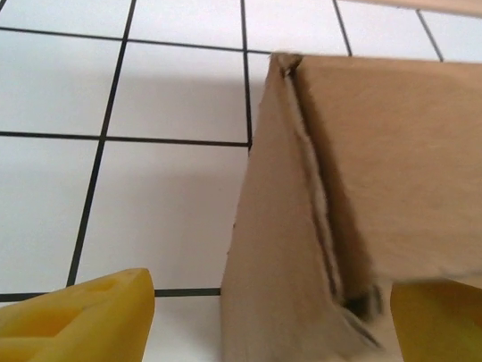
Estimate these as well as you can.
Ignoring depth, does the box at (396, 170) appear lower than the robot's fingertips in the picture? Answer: no
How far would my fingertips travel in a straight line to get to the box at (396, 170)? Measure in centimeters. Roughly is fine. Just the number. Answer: 5
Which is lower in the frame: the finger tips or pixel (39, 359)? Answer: pixel (39, 359)
